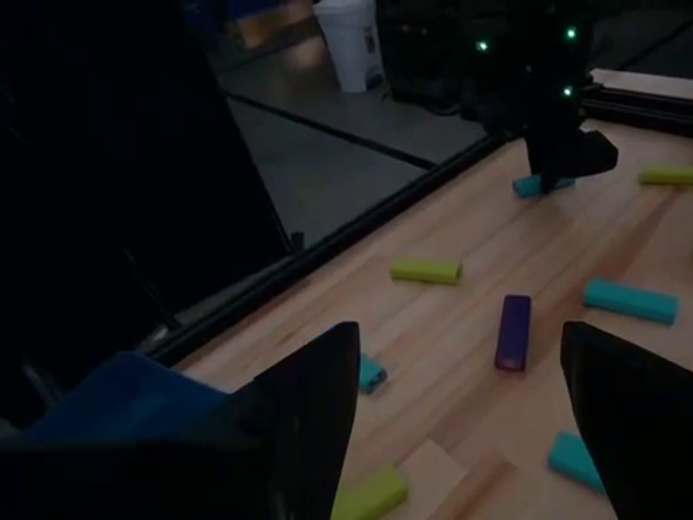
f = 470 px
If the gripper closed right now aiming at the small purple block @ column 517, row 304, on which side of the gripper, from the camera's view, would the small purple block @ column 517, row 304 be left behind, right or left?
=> Right.
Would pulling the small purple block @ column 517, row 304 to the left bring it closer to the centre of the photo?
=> Yes.
